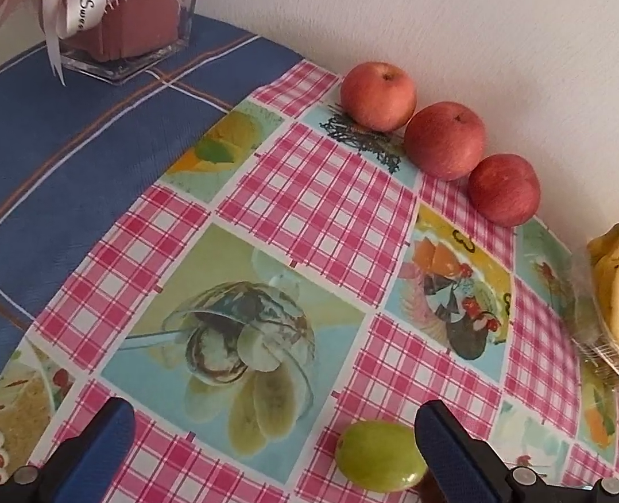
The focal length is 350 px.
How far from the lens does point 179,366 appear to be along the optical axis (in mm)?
171

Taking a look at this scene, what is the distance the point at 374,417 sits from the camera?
0.191 m

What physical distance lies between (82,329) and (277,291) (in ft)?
0.384

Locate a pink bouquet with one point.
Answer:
(129, 4)

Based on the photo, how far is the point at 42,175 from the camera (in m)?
0.198

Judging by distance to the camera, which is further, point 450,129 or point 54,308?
point 450,129

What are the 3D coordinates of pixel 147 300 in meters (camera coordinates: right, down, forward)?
(-0.091, 0.026, 0.182)

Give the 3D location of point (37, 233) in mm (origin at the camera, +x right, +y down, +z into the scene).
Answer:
(-172, -18, 177)

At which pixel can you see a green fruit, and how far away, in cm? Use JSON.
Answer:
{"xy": [379, 456], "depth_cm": 15.0}

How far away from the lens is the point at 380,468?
0.483ft

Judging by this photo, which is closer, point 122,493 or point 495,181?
point 122,493

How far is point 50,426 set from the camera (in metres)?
0.128

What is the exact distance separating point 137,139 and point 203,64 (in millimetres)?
133

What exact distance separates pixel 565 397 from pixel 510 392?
91 mm

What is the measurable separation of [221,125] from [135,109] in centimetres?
7.8

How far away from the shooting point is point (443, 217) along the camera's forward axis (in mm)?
300

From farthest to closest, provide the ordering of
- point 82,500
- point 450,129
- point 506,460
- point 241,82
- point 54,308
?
point 241,82 → point 450,129 → point 506,460 → point 54,308 → point 82,500

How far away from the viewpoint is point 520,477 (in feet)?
0.201

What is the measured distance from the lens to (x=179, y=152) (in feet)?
0.799

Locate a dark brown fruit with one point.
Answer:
(434,497)
